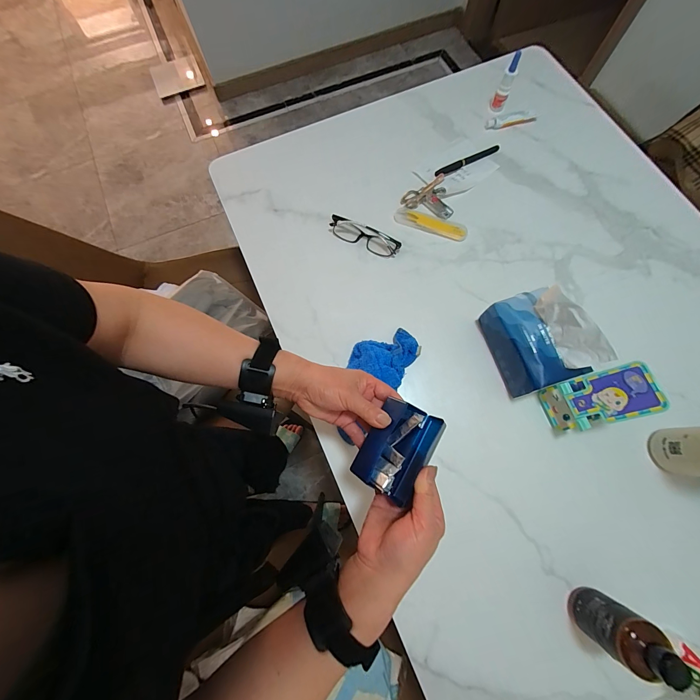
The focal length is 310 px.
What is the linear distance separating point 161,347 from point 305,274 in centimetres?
31.4

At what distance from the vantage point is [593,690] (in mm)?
386

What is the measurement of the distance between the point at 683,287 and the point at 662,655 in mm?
539

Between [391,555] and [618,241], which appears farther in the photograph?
[618,241]

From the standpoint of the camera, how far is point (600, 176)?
609mm

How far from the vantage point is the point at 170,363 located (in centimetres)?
32.1

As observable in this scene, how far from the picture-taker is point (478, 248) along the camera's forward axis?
567 millimetres

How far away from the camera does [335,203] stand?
0.60m

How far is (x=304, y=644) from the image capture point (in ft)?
0.87

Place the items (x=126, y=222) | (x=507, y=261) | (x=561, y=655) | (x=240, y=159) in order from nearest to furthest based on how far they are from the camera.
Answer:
(x=561, y=655), (x=507, y=261), (x=240, y=159), (x=126, y=222)

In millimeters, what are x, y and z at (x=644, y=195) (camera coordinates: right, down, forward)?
(553, -289, 587)

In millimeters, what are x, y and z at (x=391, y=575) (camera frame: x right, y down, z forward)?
(36, 194, 270)

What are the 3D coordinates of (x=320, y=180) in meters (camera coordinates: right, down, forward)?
(-0.058, -0.333, 0.614)

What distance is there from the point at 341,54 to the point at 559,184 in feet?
5.62

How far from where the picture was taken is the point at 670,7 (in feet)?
3.69

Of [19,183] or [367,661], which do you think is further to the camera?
[19,183]

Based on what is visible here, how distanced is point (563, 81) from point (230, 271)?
0.88 metres

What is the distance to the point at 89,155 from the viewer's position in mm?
1542

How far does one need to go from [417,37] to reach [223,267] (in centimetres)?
195.0

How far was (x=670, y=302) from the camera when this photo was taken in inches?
20.99

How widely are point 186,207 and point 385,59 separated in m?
1.42

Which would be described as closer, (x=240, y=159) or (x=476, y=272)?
(x=476, y=272)

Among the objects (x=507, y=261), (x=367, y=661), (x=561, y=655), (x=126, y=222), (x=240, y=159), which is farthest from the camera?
(x=126, y=222)
